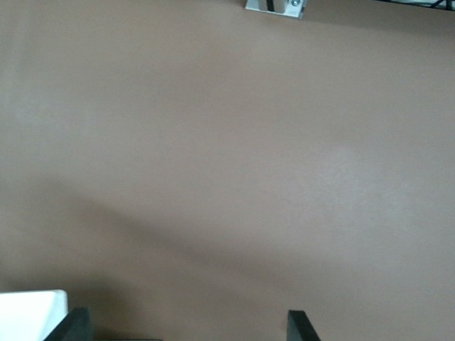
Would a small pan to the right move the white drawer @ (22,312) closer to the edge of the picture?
yes

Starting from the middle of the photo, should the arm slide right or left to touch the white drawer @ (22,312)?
left

